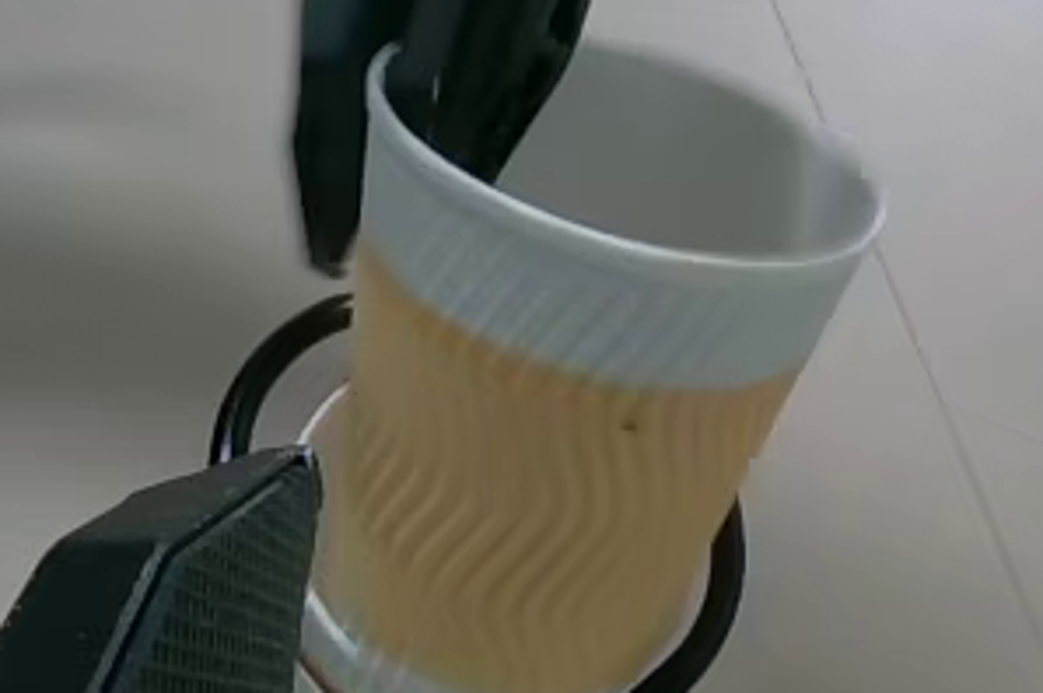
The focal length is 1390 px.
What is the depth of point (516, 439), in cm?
18.2
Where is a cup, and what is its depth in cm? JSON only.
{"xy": [586, 330], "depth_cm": 16.9}
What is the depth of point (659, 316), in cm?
16.8
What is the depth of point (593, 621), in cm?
20.7
